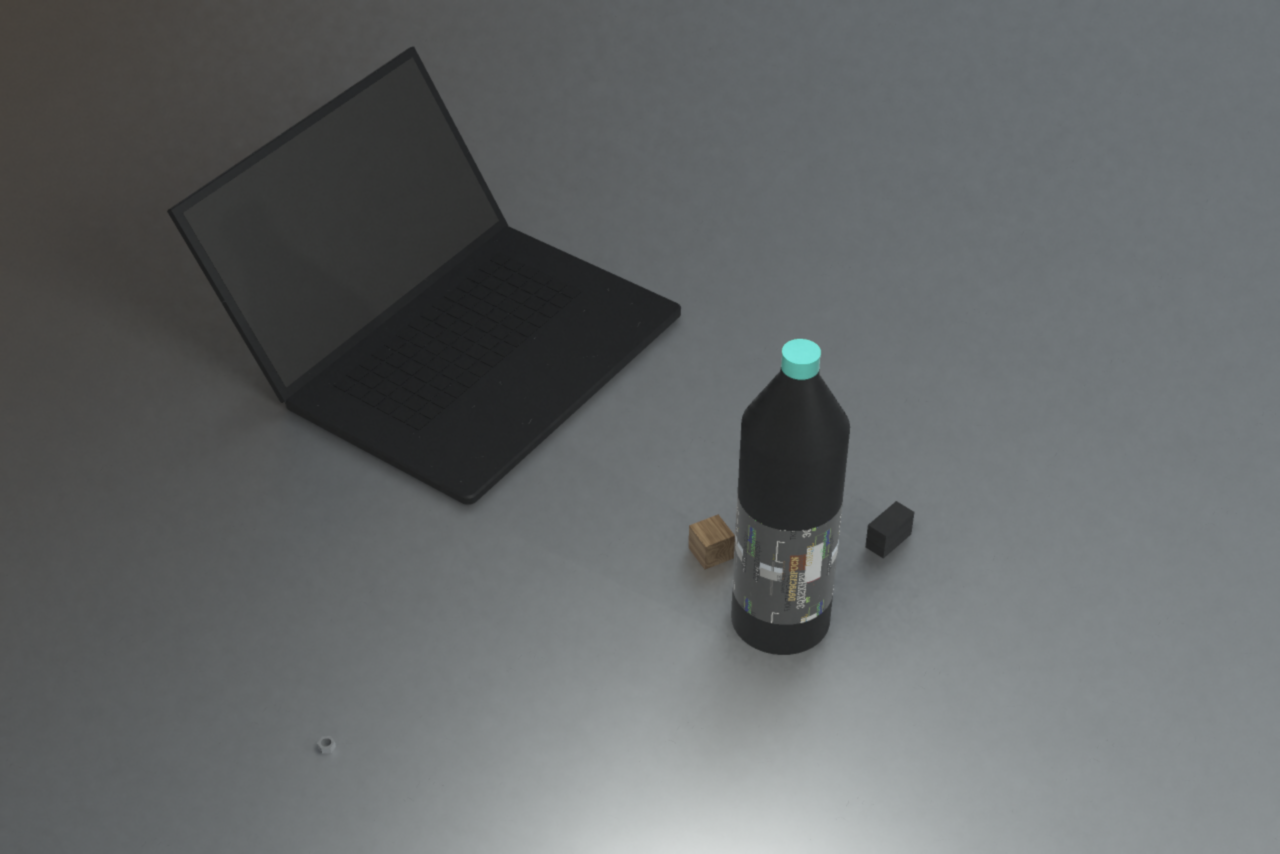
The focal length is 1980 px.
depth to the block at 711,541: 1.78 metres
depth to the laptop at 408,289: 2.06 metres
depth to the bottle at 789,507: 1.60 metres
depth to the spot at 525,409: 1.94 metres
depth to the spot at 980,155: 2.28 metres
